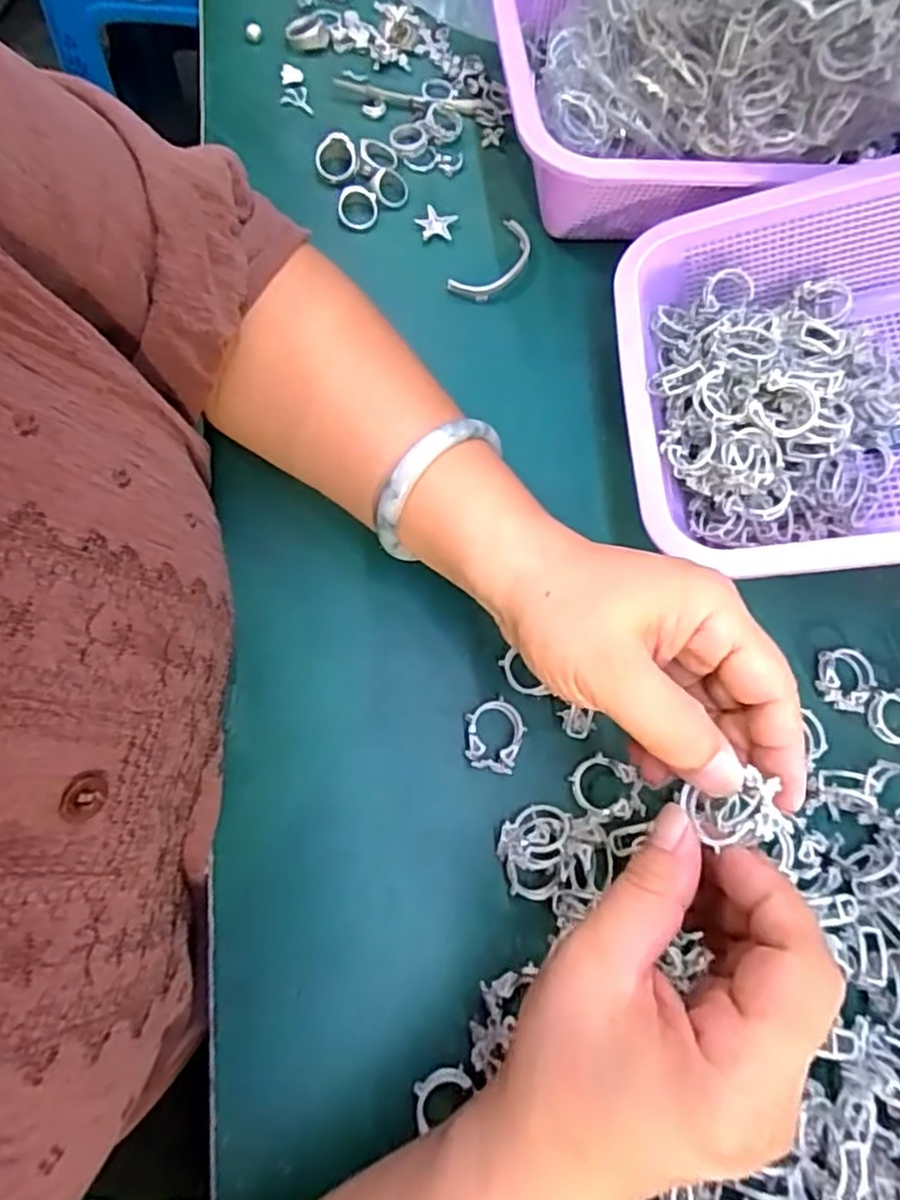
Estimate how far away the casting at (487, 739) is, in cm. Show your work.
Edge pixels: (497, 698), (497, 774)
Physical size: about 3.4 cm
Apparent size = 774 - 698 = 76 px
Focal length: about 680 px
Depth = focal length * physical size / apparent size = 680 * 3.4 / 76 = 30.4 cm
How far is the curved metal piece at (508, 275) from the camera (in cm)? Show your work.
Edge pixels: (522, 225), (455, 297)
Physical size: about 5.8 cm
Apparent size = sqrt((522 - 455)^2 + (297 - 225)^2) = 98 px
Depth = focal length * physical size / apparent size = 680 * 5.8 / 98 = 40.2 cm
